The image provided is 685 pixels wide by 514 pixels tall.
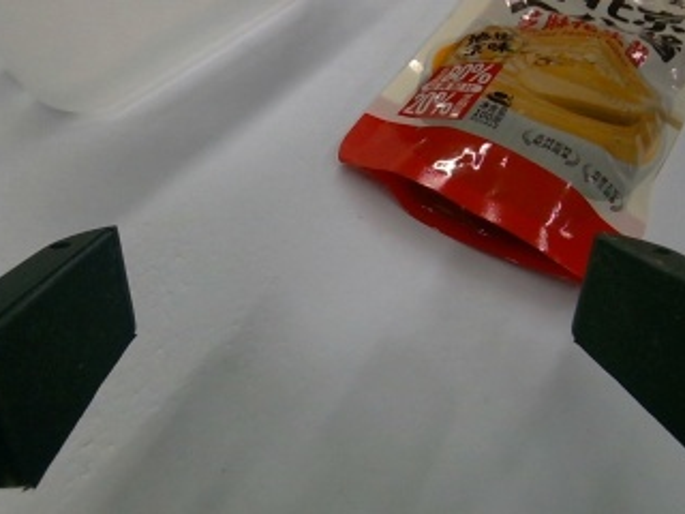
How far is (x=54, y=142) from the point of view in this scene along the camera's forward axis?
154 millimetres

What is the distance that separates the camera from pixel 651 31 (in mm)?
167

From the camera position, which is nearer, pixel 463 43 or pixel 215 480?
pixel 215 480

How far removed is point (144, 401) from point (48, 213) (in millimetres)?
71

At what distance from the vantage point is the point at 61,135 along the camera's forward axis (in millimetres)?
156

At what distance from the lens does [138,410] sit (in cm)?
11.2

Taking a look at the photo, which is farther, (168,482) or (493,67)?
(493,67)

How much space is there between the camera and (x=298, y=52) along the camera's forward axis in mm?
178

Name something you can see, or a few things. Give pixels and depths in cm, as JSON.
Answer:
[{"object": "pouch", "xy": [510, 187], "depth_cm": 12.8}]

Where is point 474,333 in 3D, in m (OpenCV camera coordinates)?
(0.035, 0.020, 0.125)

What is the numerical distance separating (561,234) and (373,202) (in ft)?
0.175

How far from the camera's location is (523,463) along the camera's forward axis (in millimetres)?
109

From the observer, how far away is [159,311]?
125mm

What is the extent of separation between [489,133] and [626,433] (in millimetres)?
84

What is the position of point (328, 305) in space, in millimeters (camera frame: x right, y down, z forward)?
(-4, 13, 128)

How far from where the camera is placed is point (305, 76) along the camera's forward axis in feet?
0.565

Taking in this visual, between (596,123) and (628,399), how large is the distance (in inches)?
3.04
